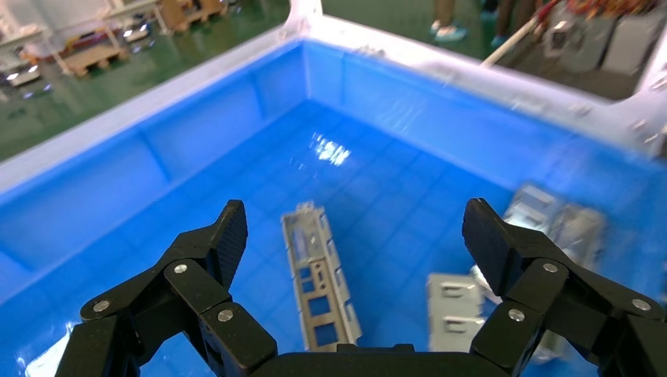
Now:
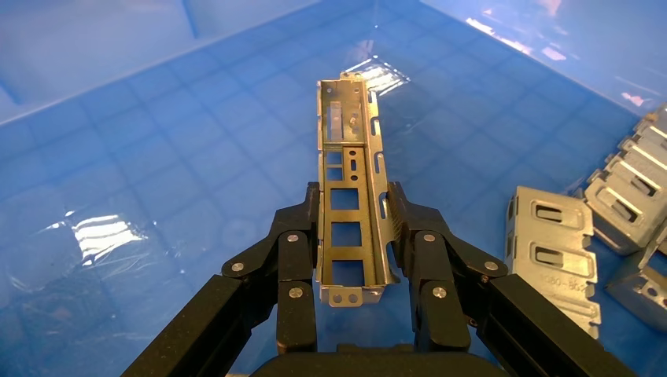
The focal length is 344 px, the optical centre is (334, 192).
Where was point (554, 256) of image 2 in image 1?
[459, 325]
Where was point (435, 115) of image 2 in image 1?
[366, 220]
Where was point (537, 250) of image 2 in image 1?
[447, 323]
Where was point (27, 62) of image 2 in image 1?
[31, 238]
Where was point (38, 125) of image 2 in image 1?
[41, 285]
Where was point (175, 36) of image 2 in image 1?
[149, 185]
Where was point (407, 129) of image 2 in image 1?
[346, 236]
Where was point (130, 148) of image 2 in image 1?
hidden
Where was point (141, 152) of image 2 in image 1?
hidden
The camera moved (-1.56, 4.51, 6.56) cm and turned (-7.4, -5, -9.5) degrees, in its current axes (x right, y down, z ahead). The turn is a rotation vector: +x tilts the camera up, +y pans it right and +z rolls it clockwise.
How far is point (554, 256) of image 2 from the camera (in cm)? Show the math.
Same point in image 1: (459, 325)
Lens distortion: small
With the camera's turn undone = (459, 325) rotated by (7.4, 5, 9.5) degrees = (467, 300)
Parallax in x = 467 - 554 = -87 px
Pixels from centre = 467 - 334 = 133 px
Depth = (focal length × move right - pixels from centre × move ahead) / parallax = (344 × (-1.56) - 133 × 6.56) / (-87) = (-536.64 - 872.48) / (-87) = -1409.12 / (-87) = 16.2 cm
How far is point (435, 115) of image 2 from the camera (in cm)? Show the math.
Same point in image 1: (366, 220)
Lens distortion: small
With the camera's turn undone = (366, 220) rotated by (7.4, 5, 9.5) degrees = (395, 183)
Parallax in y = 183 - 115 = 68 px
Pixels from centre = 183 - 192 = -9 px
Depth = (focal length × move down - pixels from centre × move ahead) / parallax = (344 × 4.51 - (-9) × 6.56) / 68 = (1551.44 - (-59.04)) / 68 = 1610.48 / 68 = 23.7 cm
